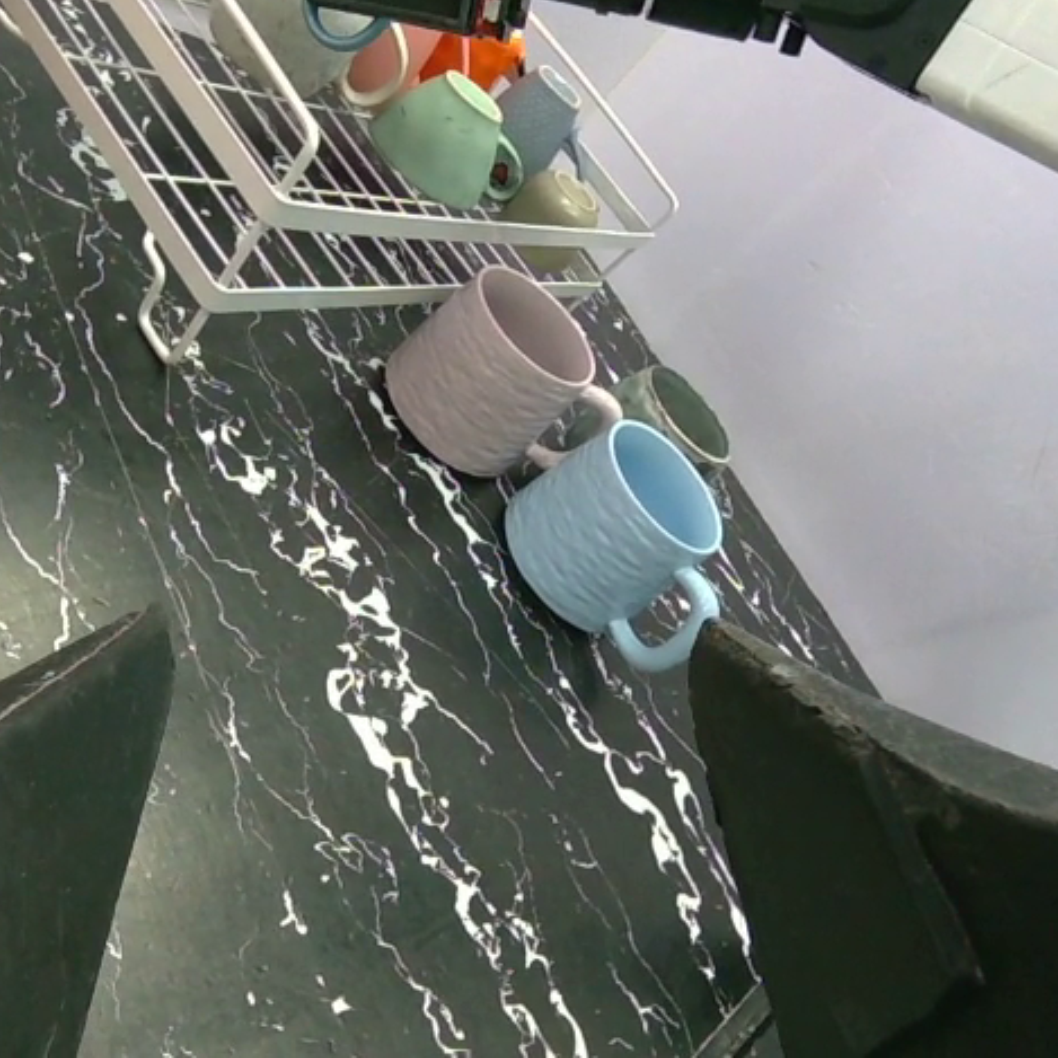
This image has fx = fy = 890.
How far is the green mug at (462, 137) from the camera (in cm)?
59.8
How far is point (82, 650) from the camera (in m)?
0.12
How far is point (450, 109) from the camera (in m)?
0.59
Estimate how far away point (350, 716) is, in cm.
37.7
